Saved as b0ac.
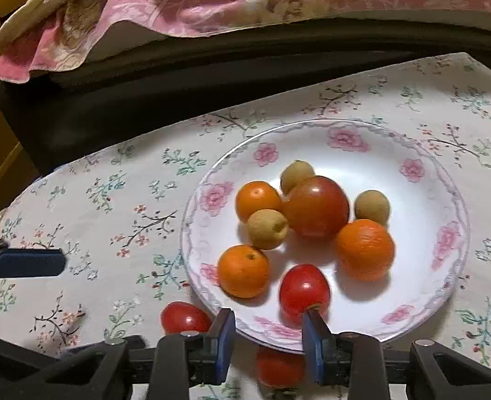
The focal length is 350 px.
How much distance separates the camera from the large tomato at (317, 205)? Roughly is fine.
21 centimeters.
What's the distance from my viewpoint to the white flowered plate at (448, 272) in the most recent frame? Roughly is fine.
17 centimeters.
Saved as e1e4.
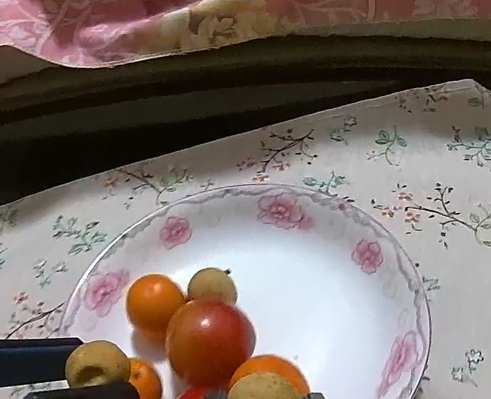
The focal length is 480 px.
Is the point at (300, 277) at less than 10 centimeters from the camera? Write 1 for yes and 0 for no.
0
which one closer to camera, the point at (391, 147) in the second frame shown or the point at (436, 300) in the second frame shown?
The point at (436, 300) in the second frame shown.
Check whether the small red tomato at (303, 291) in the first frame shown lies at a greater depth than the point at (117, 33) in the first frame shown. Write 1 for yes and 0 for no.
0
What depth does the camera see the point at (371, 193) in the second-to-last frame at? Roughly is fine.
22 centimeters.
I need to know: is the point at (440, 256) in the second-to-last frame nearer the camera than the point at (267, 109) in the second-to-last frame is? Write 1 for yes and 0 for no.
1
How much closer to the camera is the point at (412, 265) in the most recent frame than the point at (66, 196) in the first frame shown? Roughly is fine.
11 centimeters.
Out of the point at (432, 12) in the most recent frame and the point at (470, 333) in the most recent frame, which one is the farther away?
The point at (432, 12) in the most recent frame.
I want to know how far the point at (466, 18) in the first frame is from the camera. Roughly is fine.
28 centimeters.
